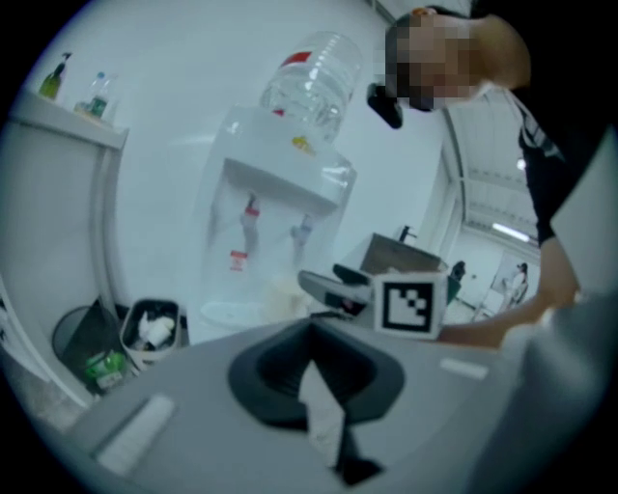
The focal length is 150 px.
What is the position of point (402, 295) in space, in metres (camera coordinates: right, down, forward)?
(0.087, 0.047, 0.121)

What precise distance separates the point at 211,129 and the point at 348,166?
19.80 inches

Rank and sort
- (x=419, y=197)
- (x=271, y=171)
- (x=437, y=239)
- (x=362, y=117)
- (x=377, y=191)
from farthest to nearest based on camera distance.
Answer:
(x=437, y=239), (x=419, y=197), (x=377, y=191), (x=362, y=117), (x=271, y=171)

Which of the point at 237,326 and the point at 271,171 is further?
the point at 237,326

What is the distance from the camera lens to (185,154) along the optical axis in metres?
0.37

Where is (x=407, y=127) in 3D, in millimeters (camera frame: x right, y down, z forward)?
(779, -950, 838)

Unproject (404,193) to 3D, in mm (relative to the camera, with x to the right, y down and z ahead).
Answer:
(785, -446, 1058)

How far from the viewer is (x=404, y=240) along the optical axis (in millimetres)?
1166

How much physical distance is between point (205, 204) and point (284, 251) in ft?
0.60

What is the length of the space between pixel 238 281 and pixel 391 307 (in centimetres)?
28.5

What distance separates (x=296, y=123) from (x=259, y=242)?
241mm

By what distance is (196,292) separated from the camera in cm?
23.0

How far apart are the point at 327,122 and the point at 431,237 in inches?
124.28

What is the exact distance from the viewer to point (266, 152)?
21.3cm

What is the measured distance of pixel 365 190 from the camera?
0.82m

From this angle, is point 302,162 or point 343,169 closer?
point 302,162

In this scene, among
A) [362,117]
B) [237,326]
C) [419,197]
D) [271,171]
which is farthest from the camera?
[419,197]

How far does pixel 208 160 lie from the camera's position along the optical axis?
17.8 centimetres

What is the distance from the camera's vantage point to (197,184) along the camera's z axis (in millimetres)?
426

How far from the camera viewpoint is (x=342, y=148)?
2.126 ft

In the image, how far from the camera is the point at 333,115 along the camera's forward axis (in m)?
0.30

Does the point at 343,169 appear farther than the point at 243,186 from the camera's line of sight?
Yes

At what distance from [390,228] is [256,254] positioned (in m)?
1.13
